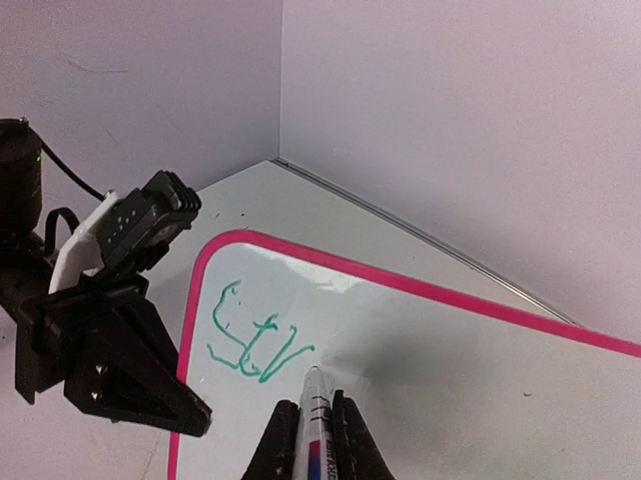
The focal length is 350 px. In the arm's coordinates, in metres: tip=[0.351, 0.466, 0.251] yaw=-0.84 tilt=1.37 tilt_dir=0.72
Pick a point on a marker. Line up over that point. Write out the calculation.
Marker: at (314, 460)
Spot straight below the gripper: (321, 412)
Error right in the picture ≈ -0.003 m
Error up in the picture ≈ -0.021 m
Picture right, in the arm's axes = (cos(yaw), sin(yaw)) = (cos(-0.84), sin(-0.84)) = (0.667, -0.745)
Picture up, in the arm's axes = (-sin(yaw), cos(yaw)) = (0.745, 0.667)
Move = error right × picture right + error up × picture up = -0.003 × (0.667, -0.745) + (-0.021) × (0.745, 0.667) = (-0.018, -0.012) m
Target = tip + move = (0.351, 0.466) + (-0.018, -0.012) = (0.333, 0.454) m
Distance to move = √((-0.018)² + (-0.012)²) = 0.022 m
Already lined up (within 0.02 m)? 0.022 ≥ 0.02, so no
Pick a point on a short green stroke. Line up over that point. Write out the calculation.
Short green stroke: at (243, 364)
Spot straight below the gripper: (321, 412)
Error right in the picture ≈ -0.034 m
Error up in the picture ≈ 0.046 m
Picture right, in the arm's axes = (cos(yaw), sin(yaw)) = (cos(-0.84), sin(-0.84)) = (0.667, -0.745)
Picture up, in the arm's axes = (-sin(yaw), cos(yaw)) = (0.745, 0.667)
Move = error right × picture right + error up × picture up = -0.034 × (0.667, -0.745) + 0.046 × (0.745, 0.667) = (0.012, 0.056) m
Target = tip + move = (0.351, 0.466) + (0.012, 0.056) = (0.363, 0.522) m
Distance to move = √(0.012² + 0.056²) = 0.057 m
Already lined up (within 0.02 m)? 0.057 ≥ 0.02, so no
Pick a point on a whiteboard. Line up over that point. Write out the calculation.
Whiteboard: at (433, 360)
Spot straight below the gripper: (321, 412)
Error right in the picture ≈ 0.051 m
Error up in the picture ≈ 0.034 m
Picture right, in the arm's axes = (cos(yaw), sin(yaw)) = (cos(-0.84), sin(-0.84)) = (0.667, -0.745)
Picture up, in the arm's axes = (-sin(yaw), cos(yaw)) = (0.745, 0.667)
Move = error right × picture right + error up × picture up = 0.051 × (0.667, -0.745) + 0.034 × (0.745, 0.667) = (0.059, -0.015) m
Target = tip + move = (0.351, 0.466) + (0.059, -0.015) = (0.410, 0.451) m
Distance to move = √(0.059² + (-0.015)²) = 0.061 m
Already lined up (within 0.02 m)? 0.061 ≥ 0.02, so no
